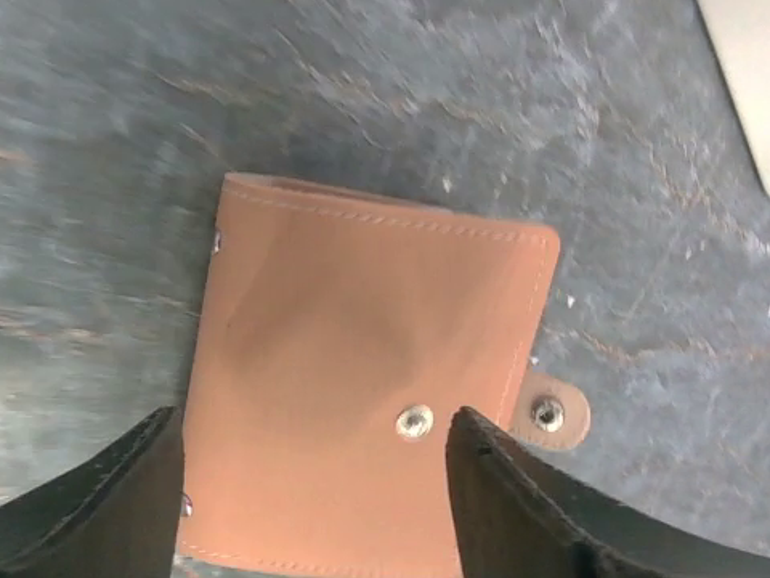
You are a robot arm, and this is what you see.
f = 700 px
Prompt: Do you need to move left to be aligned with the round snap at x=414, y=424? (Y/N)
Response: N

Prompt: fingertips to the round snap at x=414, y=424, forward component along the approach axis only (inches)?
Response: about 0.4 inches

